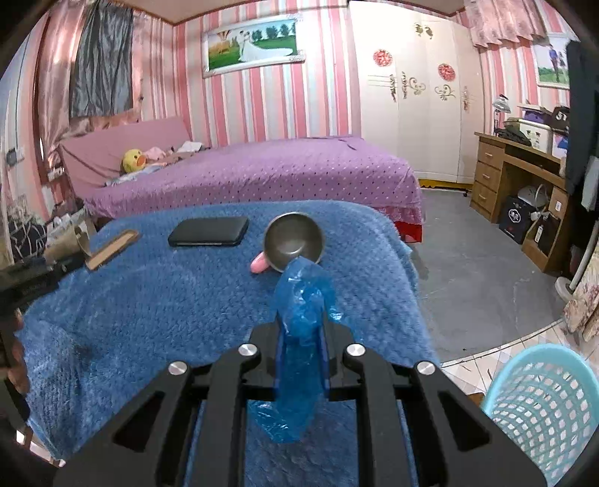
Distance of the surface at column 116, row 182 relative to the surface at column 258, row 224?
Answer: approximately 165.6 cm
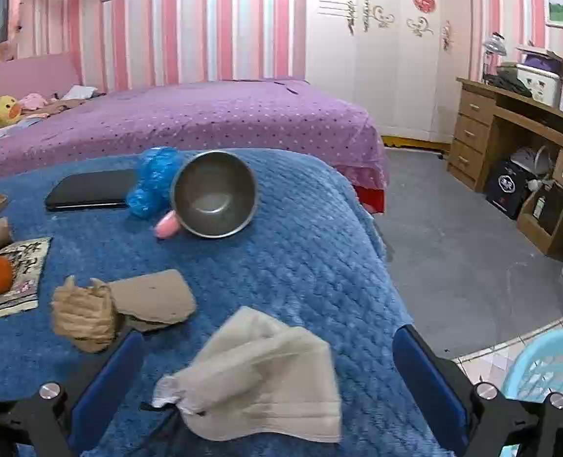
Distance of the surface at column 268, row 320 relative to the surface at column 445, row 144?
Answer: approximately 291.4 cm
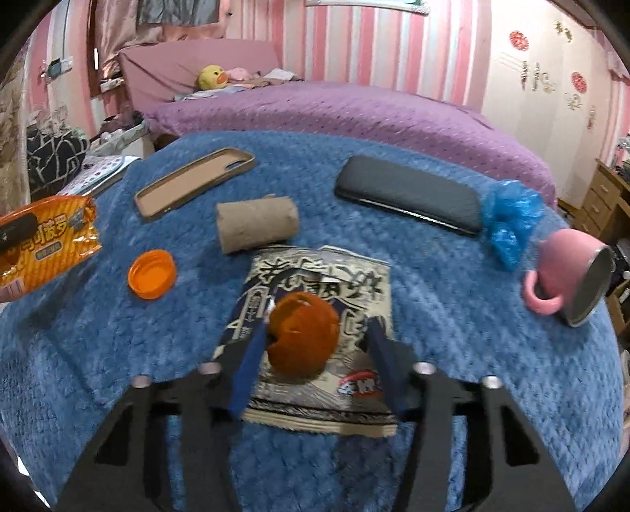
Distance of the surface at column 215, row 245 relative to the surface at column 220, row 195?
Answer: approximately 7.5 cm
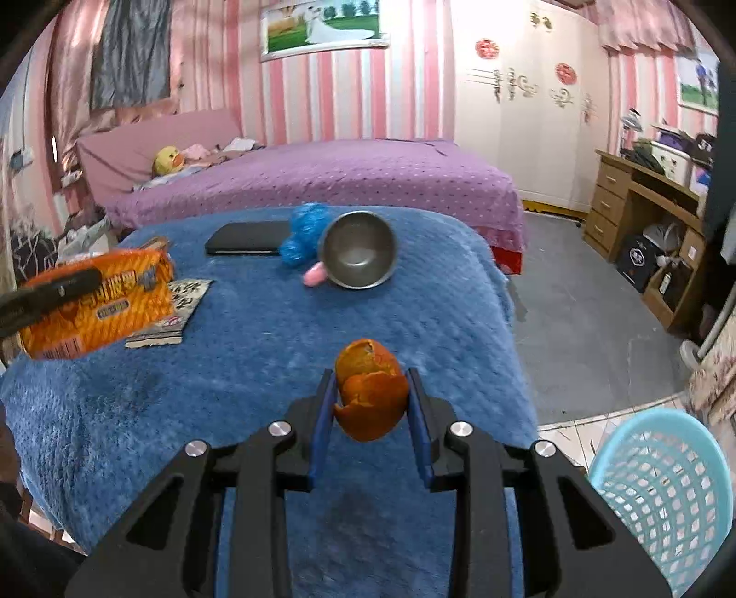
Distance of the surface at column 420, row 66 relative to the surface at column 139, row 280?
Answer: approximately 299.1 cm
